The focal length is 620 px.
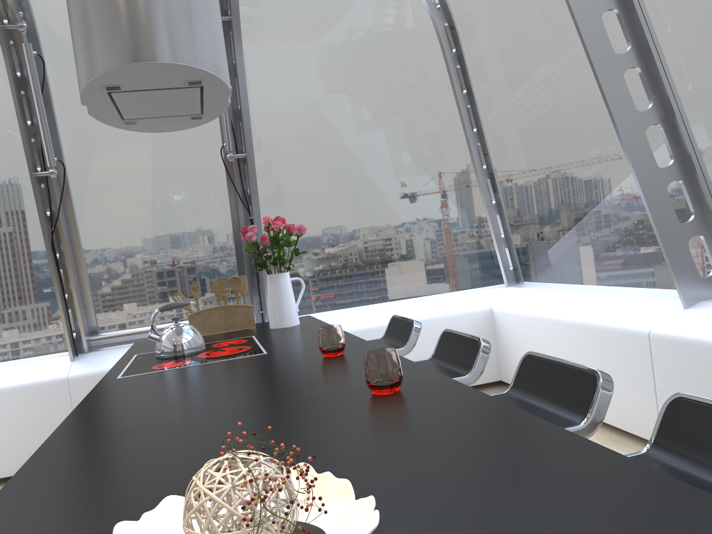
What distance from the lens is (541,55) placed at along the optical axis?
149 inches

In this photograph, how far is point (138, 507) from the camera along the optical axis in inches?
38.9

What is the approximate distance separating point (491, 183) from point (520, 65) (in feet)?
3.84

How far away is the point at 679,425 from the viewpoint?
119 centimetres

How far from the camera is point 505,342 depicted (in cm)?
461

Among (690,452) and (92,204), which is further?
(92,204)

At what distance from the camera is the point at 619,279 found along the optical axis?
13.1 feet

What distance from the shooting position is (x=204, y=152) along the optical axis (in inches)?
173

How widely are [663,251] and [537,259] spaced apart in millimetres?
1871

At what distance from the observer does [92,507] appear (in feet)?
3.33

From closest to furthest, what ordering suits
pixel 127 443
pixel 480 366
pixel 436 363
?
pixel 127 443 < pixel 480 366 < pixel 436 363

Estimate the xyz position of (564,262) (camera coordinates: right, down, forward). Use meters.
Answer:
(1.54, -0.03, 4.56)

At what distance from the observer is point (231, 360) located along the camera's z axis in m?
2.37

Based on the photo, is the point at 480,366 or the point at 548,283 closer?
the point at 480,366

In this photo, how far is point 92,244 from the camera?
4.36 meters

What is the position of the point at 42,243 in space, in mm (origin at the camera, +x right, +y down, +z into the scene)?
(-2173, -162, 4278)

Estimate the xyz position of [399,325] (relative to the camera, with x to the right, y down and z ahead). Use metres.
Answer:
(0.21, 0.28, 3.02)

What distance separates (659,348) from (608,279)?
1.22m

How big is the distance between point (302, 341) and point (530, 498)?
6.06ft

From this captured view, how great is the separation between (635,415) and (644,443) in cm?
17

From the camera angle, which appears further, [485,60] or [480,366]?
[485,60]

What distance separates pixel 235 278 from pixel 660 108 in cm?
235

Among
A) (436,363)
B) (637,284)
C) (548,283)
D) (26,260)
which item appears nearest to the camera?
(436,363)
